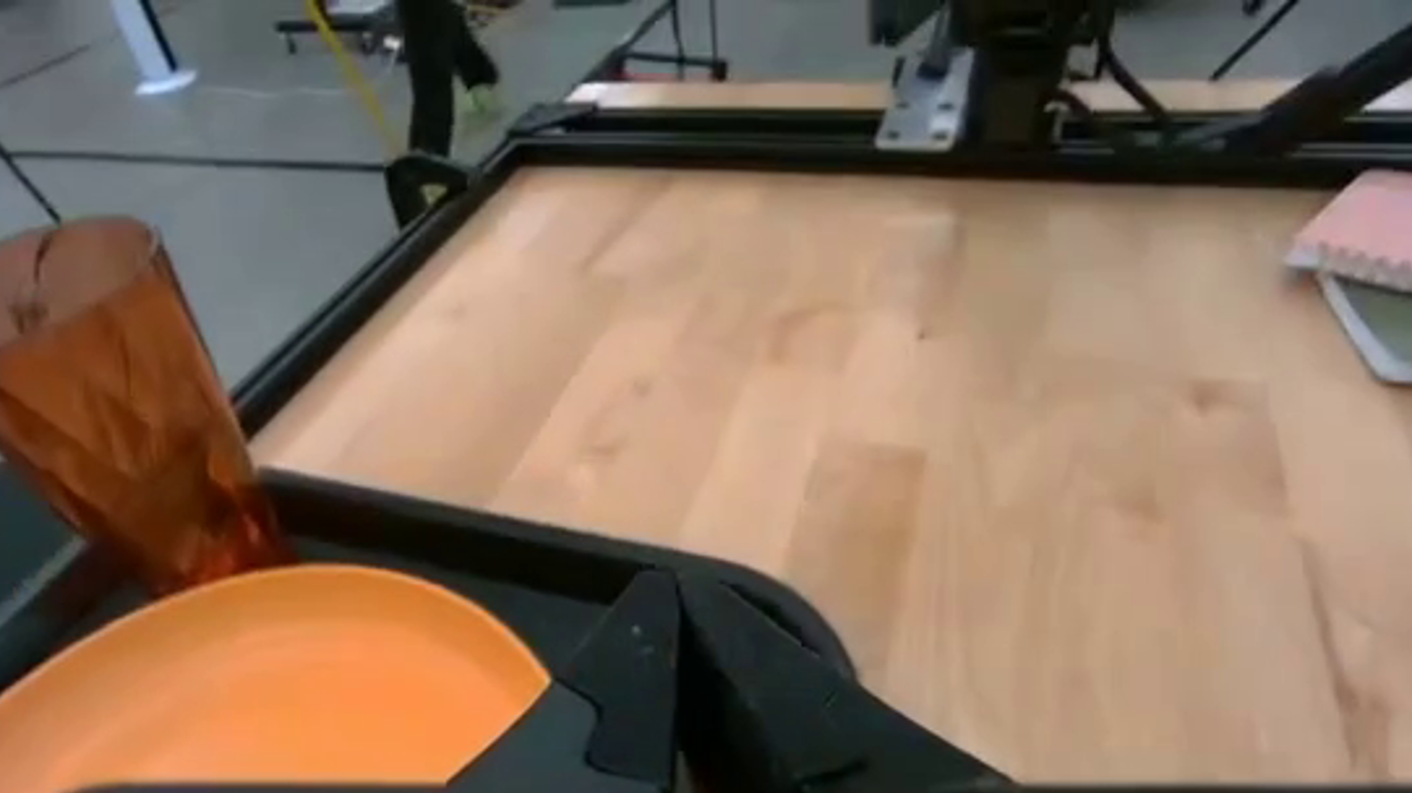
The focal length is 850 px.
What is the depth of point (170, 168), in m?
3.561
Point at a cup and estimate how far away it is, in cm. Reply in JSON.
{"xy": [45, 329], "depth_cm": 27.2}
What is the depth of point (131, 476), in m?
0.314
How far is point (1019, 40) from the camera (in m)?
0.545
